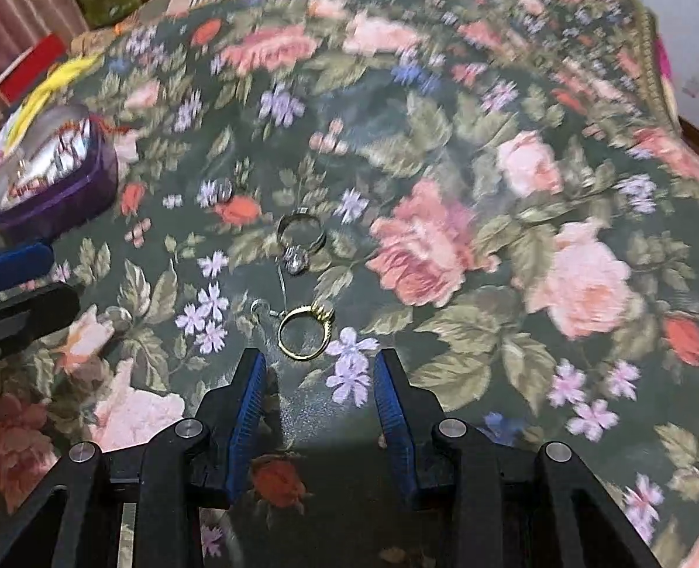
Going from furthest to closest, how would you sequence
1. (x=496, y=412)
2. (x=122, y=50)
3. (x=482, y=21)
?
(x=482, y=21)
(x=122, y=50)
(x=496, y=412)

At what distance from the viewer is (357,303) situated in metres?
0.14

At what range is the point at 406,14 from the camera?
8.62 inches

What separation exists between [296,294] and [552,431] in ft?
0.35

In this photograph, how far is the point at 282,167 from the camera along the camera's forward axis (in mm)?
169

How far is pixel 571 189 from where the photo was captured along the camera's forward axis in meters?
0.14

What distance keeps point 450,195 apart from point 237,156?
10.9 cm

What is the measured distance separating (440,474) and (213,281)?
0.12m

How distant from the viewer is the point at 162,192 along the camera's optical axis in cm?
17.0

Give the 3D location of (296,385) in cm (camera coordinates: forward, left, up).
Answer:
(12.8, 1.9, -3.7)

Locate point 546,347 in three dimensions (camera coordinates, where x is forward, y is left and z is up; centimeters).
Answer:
(10.9, -6.7, -2.2)

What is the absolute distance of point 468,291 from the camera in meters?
0.14

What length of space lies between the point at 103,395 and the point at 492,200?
0.19 m

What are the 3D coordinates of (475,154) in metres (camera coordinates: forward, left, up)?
(0.157, -0.061, 0.060)

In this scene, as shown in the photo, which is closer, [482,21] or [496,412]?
[496,412]

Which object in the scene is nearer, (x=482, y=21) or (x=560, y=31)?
(x=482, y=21)

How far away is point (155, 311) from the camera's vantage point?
0.14 meters

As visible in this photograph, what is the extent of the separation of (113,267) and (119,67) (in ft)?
0.71

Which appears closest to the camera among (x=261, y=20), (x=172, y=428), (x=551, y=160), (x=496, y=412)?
(x=172, y=428)

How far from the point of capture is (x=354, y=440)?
0.11 m

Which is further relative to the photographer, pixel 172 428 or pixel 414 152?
pixel 414 152

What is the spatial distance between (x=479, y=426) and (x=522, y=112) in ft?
0.49

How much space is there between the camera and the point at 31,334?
3.38 inches
